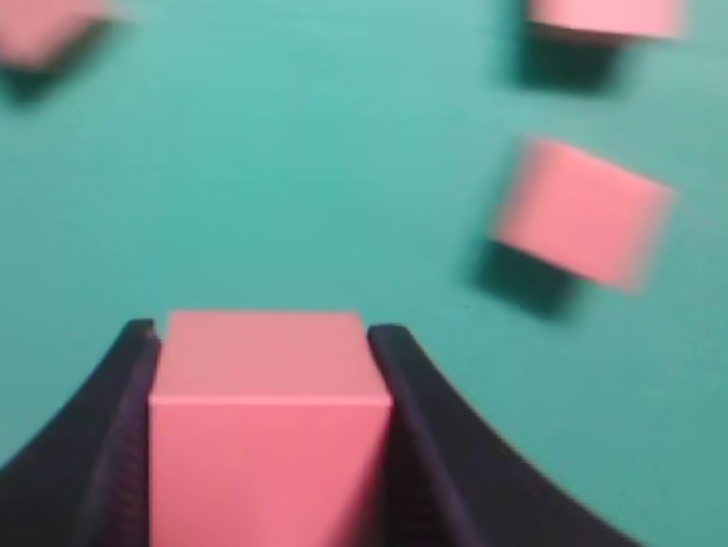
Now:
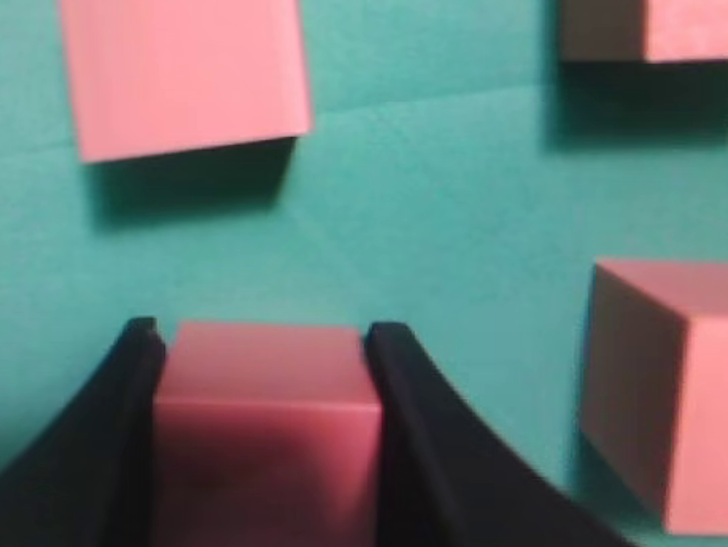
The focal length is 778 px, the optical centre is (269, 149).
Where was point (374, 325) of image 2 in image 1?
on the gripper
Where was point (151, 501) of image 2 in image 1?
on the gripper
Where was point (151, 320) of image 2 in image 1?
on the gripper
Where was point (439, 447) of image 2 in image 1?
on the gripper
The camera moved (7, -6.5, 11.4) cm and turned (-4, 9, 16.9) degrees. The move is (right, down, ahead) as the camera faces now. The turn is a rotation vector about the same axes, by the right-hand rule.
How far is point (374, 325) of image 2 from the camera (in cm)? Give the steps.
Match in image 1: it moves with the camera, so can't triangulate
Depth by eye: about 11.6 cm
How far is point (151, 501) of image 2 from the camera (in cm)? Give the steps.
Match in image 1: it moves with the camera, so can't triangulate
Depth by eye: about 8.8 cm
